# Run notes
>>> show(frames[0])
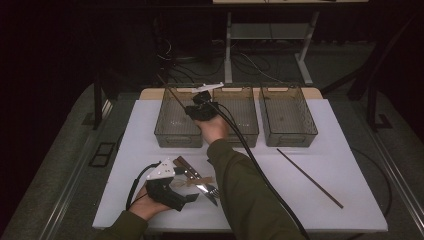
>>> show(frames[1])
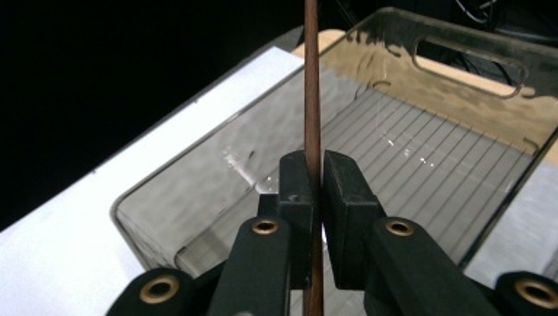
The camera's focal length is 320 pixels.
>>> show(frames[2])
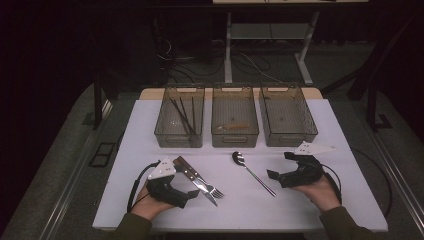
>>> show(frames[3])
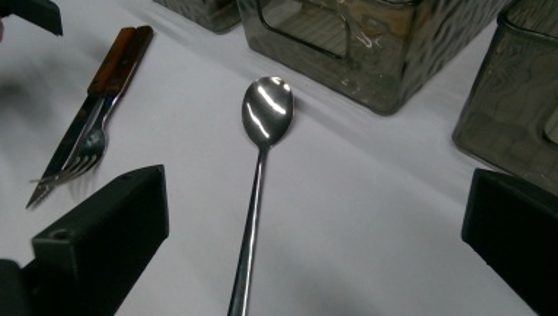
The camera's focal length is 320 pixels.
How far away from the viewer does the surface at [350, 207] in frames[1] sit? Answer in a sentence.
It's roughly 7.2 cm from the lens.
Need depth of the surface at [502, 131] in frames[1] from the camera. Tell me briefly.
Maybe 24.5 cm.
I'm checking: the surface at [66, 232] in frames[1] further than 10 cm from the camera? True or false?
True
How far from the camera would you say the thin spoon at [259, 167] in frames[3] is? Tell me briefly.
19.7 cm, roughly.
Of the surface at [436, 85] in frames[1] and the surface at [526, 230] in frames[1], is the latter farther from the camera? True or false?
False
